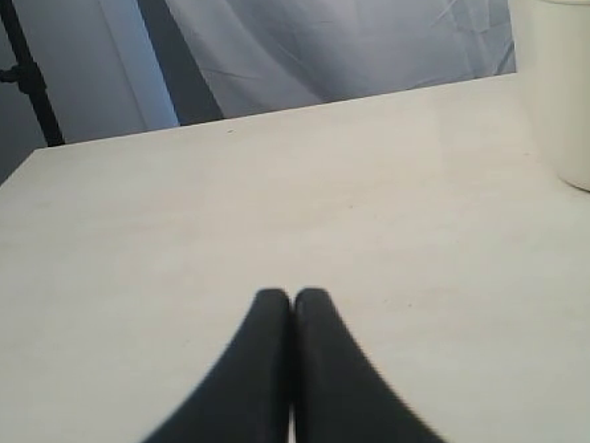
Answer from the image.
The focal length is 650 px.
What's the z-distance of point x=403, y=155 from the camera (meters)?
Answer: 0.563 m.
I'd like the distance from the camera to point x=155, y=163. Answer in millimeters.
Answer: 656 mm.
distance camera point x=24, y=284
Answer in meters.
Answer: 0.523 m.
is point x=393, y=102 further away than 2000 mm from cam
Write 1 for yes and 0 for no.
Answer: 0
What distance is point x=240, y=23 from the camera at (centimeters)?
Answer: 89.5 cm.
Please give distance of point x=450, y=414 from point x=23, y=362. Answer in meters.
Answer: 0.278 m.
